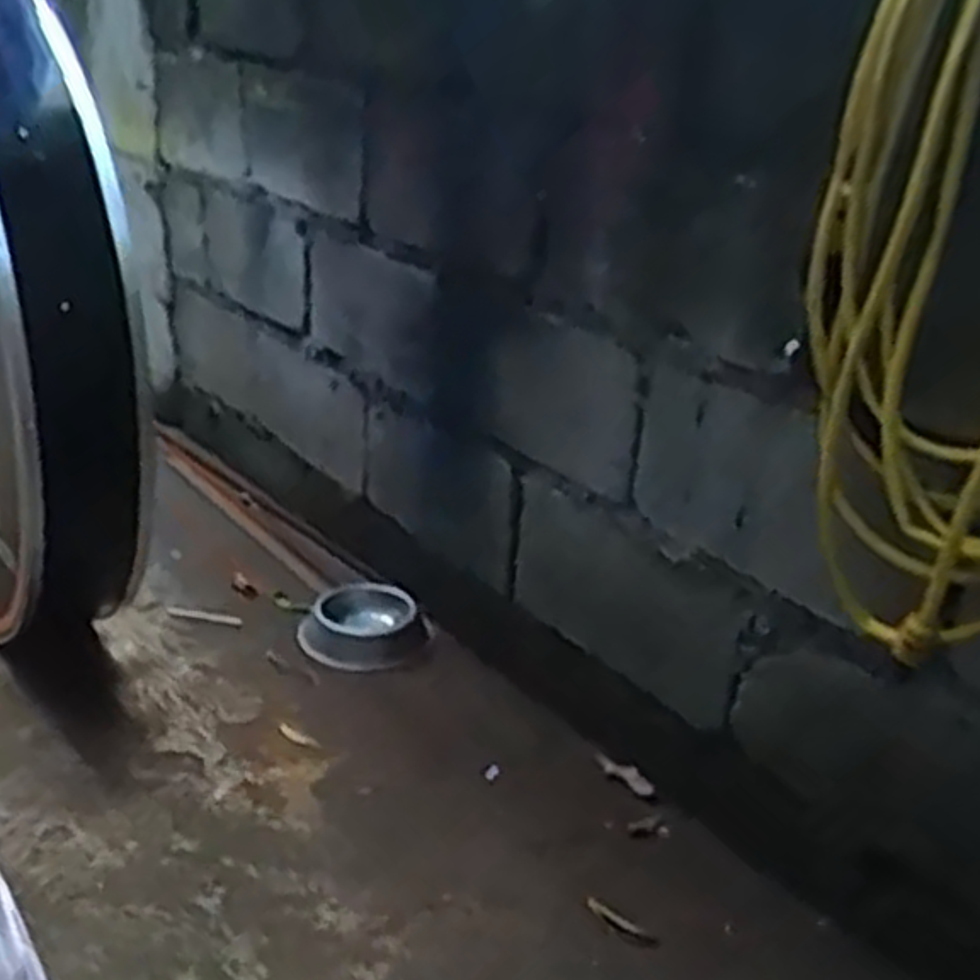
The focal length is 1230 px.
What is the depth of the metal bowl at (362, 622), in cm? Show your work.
Endpoints: (296, 629), (427, 629)
Real size ≈ 20.5 cm
Apparent size = 427 - 296 = 131 px
Distance from the camera = focal length × real size / apparent size = 1230 × 20.5 / 131 = 192.5 cm
